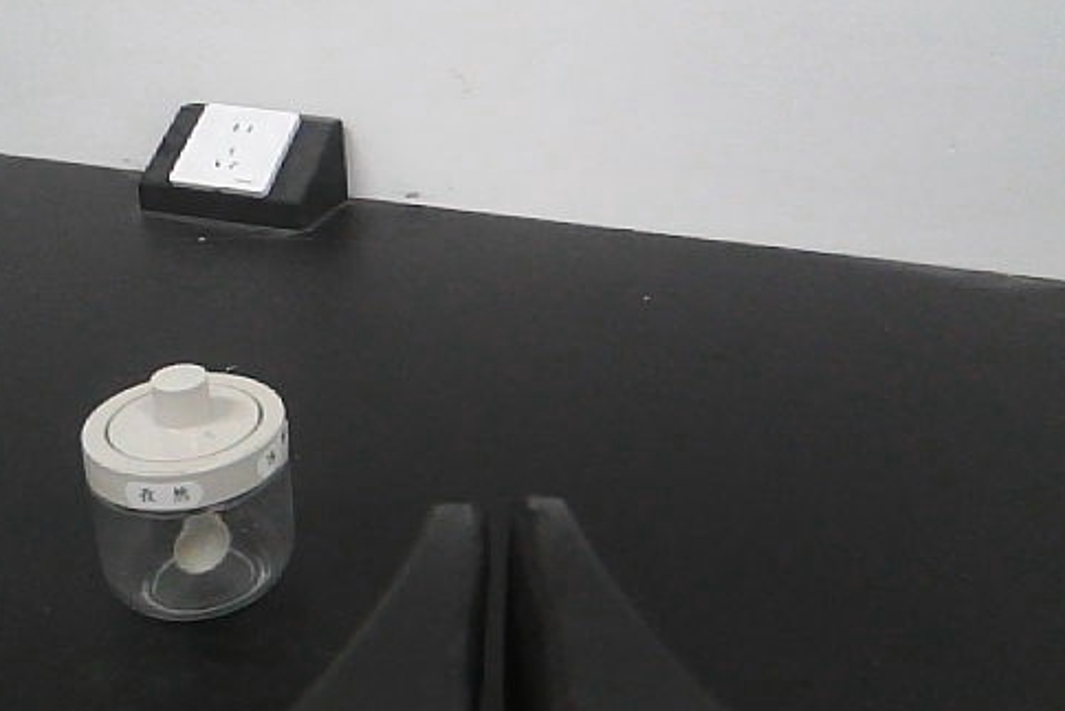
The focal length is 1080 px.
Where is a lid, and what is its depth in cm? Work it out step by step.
Location: (192, 439)
Edges: (84, 449), (285, 424)
Span in the image = sqrt((285 - 84)^2 + (449 - 424)^2) = 203 px
Physical span: about 7.7 cm
Depth = focal length * physical span / span in the image = 1080 * 7.7 / 203 = 41.0 cm
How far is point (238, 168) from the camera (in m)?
0.867
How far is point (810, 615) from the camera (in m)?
0.464
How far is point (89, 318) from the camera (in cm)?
71.2
